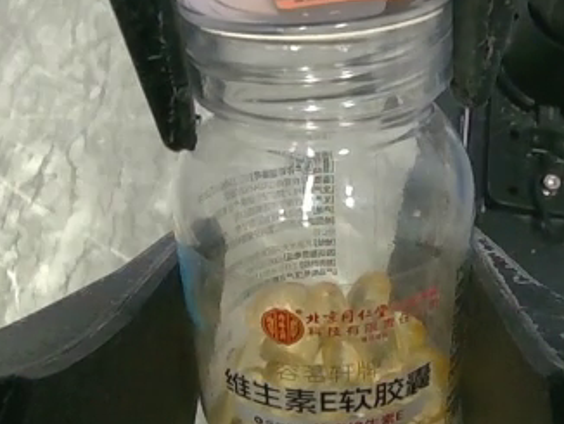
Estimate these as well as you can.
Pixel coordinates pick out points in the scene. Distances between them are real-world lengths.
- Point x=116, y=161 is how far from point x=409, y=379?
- About 31.4 cm apart.
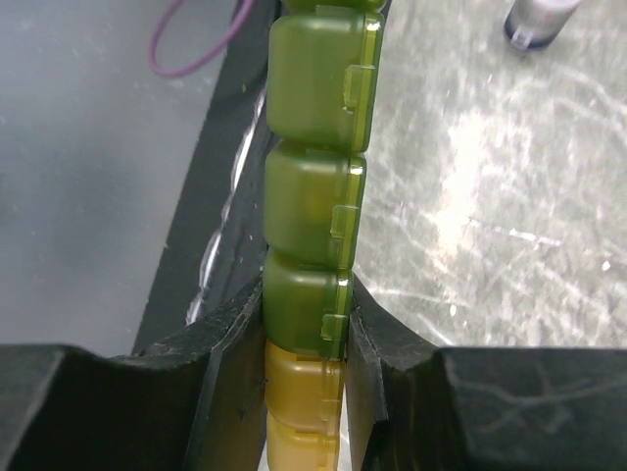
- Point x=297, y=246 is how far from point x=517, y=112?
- About 36.5 cm apart.
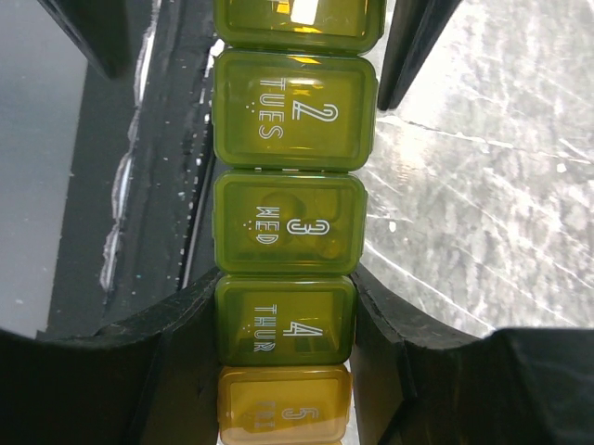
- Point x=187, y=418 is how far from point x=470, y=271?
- About 27.2 cm apart.
